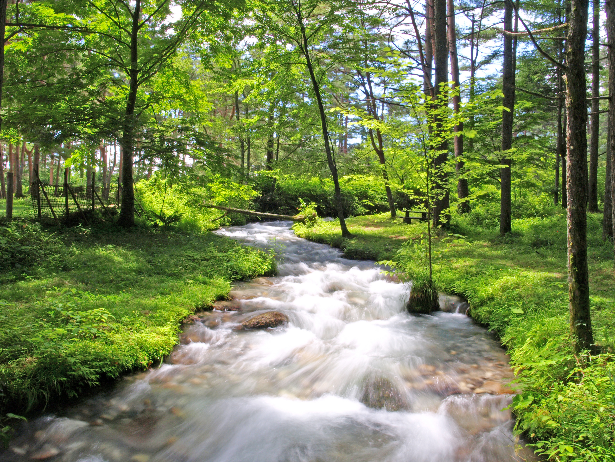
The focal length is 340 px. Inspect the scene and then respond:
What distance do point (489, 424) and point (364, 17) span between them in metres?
13.8

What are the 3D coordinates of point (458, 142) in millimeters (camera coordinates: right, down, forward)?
(6165, -3613, 13938)

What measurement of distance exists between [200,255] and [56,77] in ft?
25.2

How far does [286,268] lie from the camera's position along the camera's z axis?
32.2 feet

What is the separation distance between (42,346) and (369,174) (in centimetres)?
1311

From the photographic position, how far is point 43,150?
910cm

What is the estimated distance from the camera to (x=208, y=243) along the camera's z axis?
10.7 m

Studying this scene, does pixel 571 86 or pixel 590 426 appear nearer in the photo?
pixel 590 426

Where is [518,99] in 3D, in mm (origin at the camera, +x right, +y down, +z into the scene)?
(9223, -5712, 14895)

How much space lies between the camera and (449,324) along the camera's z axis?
6306 mm

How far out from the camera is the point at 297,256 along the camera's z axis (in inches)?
440

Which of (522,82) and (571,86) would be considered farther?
(522,82)

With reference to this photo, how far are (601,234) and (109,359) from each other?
12.8 meters

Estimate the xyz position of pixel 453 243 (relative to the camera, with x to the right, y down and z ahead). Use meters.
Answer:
(4.53, 0.39, 10.61)

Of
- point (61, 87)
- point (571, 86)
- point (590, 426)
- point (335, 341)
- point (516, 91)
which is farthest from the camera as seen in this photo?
point (516, 91)

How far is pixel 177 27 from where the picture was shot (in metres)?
11.4

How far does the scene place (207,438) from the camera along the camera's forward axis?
146 inches

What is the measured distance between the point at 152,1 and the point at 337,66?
17.1 m

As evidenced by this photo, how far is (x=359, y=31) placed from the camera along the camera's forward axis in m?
11.5

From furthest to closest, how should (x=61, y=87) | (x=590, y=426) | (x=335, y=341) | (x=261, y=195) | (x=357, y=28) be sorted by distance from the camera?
(x=261, y=195)
(x=357, y=28)
(x=61, y=87)
(x=335, y=341)
(x=590, y=426)

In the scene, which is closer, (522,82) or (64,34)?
(64,34)

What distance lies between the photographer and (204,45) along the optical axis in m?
12.8

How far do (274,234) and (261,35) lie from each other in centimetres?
753
